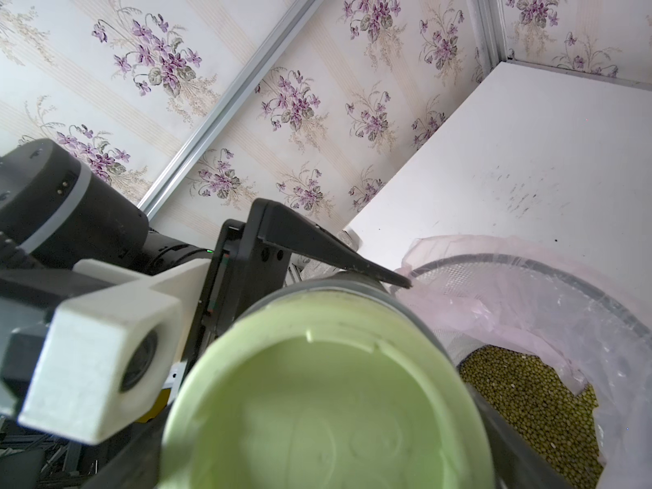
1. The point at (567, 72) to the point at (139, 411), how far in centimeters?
79.6 centimetres
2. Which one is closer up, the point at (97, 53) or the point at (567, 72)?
the point at (97, 53)
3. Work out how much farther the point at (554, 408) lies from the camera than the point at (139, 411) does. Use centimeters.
25.1 centimetres
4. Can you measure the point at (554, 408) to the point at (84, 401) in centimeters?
45.6 centimetres
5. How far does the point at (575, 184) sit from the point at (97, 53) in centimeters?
78.3 centimetres
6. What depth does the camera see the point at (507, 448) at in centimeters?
6.0 centimetres
